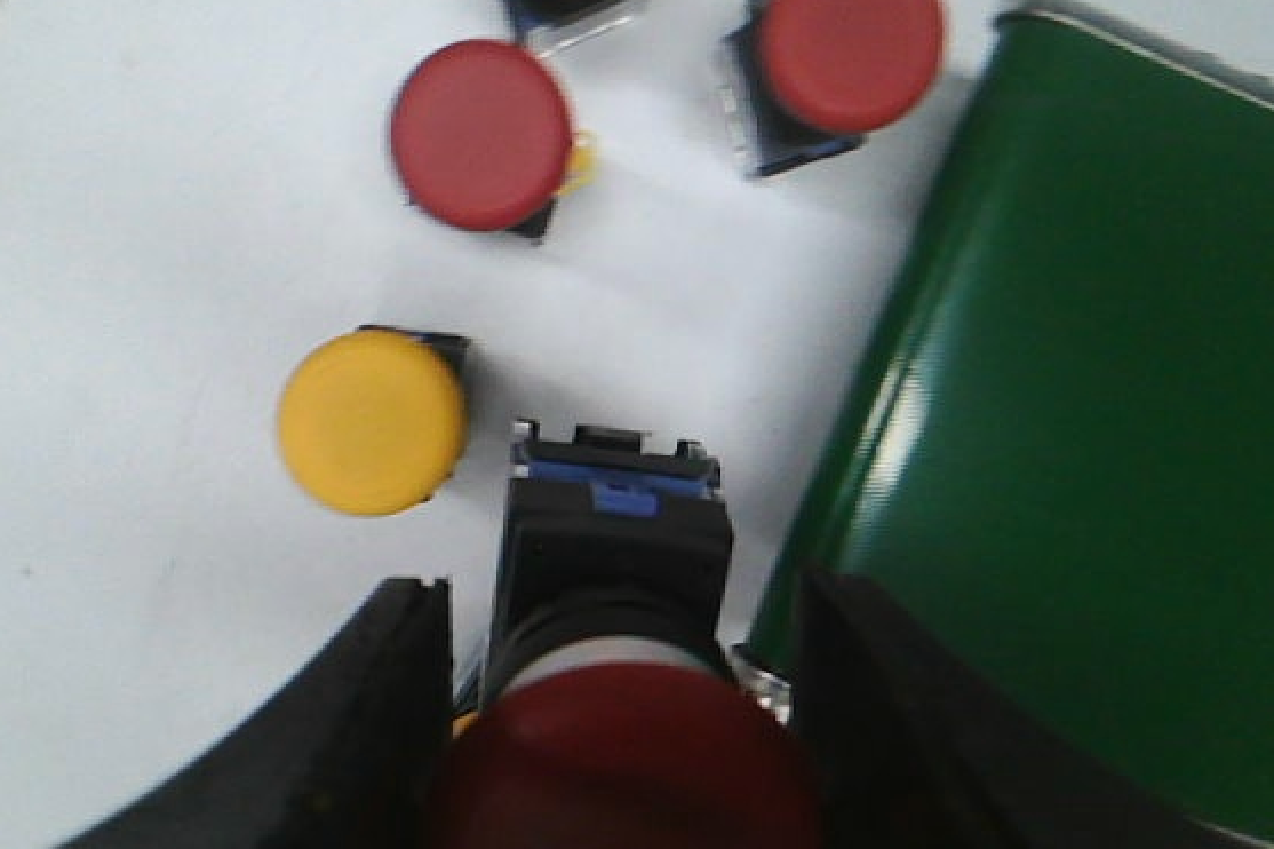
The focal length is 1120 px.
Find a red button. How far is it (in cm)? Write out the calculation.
Location: (481, 115)
Edge pixels: (481, 40), (481, 229)
Size in pixels = 229 - 40 = 189 px
Physical size ~ 3.8 cm
Distance = focal length * physical size / size in pixels = 1120 * 3.8 / 189 = 22.5 cm
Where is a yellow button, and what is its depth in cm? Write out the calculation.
Location: (373, 424)
Edge pixels: (280, 422), (465, 422)
Size in pixels = 465 - 280 = 185 px
Physical size ~ 3.8 cm
Distance = focal length * physical size / size in pixels = 1120 * 3.8 / 185 = 23.0 cm
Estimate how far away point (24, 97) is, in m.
0.294
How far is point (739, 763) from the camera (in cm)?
10.4
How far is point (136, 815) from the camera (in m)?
0.074
